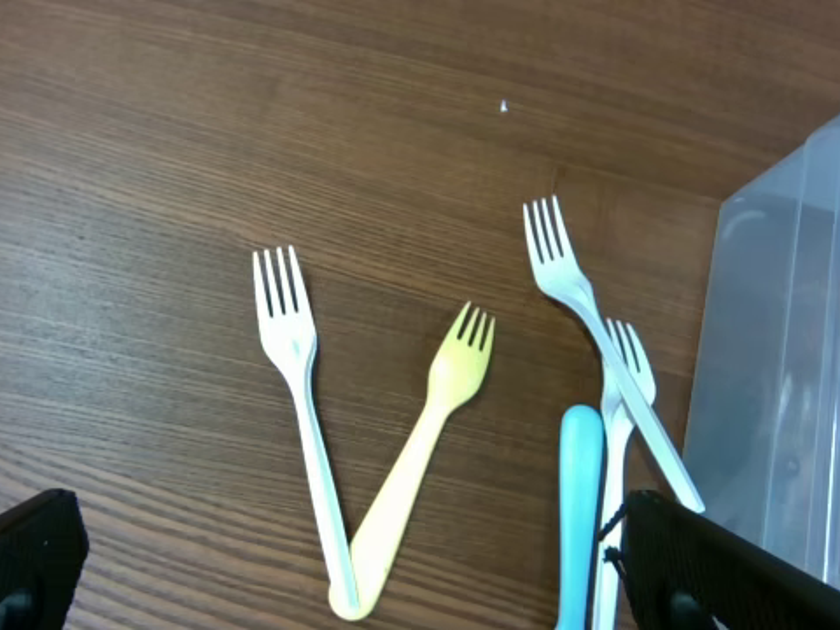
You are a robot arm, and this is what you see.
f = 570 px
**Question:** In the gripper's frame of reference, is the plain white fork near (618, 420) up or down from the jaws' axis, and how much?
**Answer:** 9.6 cm down

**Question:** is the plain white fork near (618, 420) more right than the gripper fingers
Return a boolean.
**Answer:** True

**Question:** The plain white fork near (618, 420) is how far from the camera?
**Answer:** Approx. 27.8 cm

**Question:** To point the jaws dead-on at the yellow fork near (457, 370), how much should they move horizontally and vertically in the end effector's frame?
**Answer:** 4.9 cm right / 7.2 cm down

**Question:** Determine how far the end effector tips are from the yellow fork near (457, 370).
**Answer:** Approx. 18.7 cm

